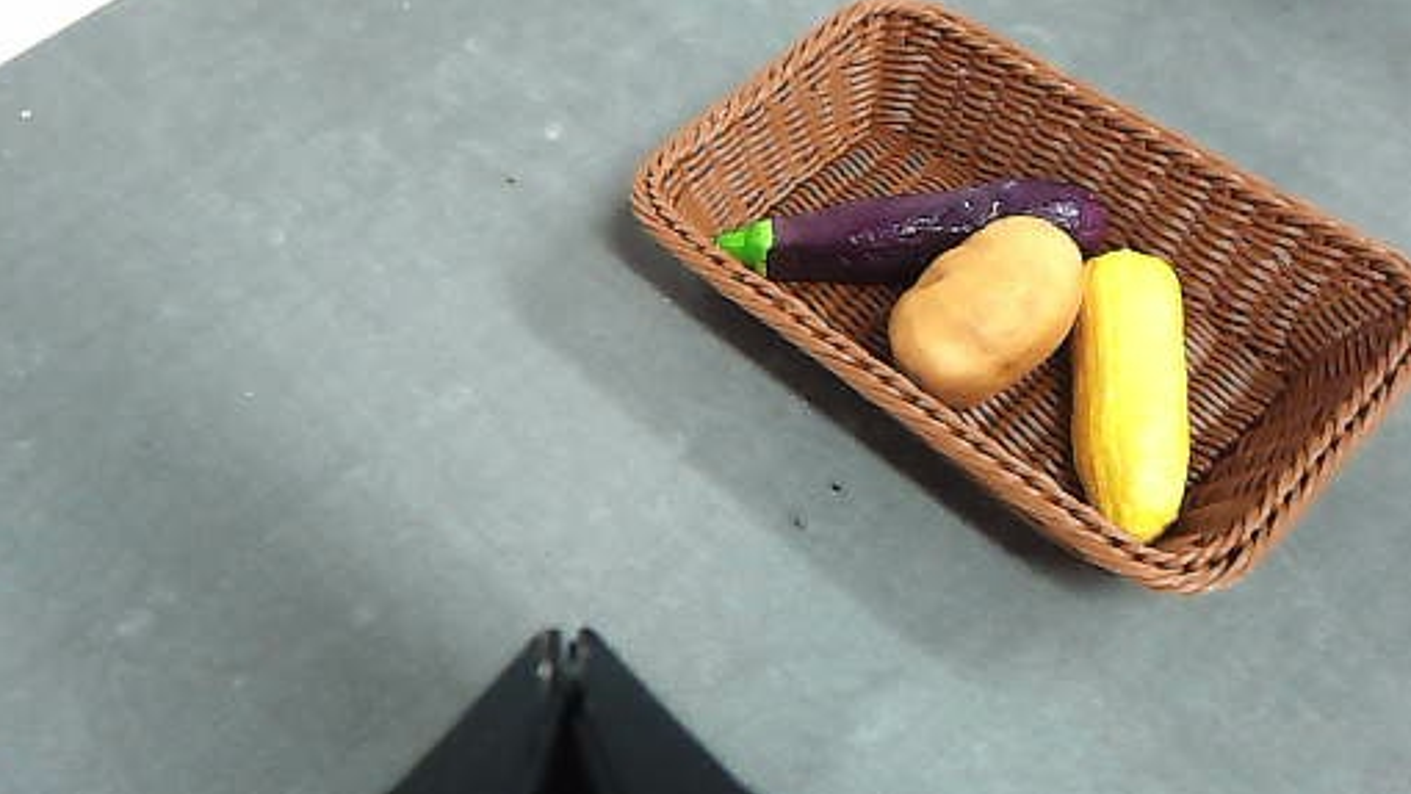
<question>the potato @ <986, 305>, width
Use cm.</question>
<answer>The real-world width of the potato @ <986, 305> is close to 5.9cm.</answer>
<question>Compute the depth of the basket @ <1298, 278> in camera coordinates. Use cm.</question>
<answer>The distance between the lens and the basket @ <1298, 278> is 52.7cm.</answer>
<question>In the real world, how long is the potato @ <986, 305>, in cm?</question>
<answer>At its longest, the potato @ <986, 305> measures roughly 8.6cm.</answer>
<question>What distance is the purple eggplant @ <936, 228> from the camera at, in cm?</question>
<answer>The z-distance from the camera to the purple eggplant @ <936, 228> is 55.0cm.</answer>
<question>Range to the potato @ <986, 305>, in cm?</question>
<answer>The potato @ <986, 305> sits 50.3cm from the camera.</answer>
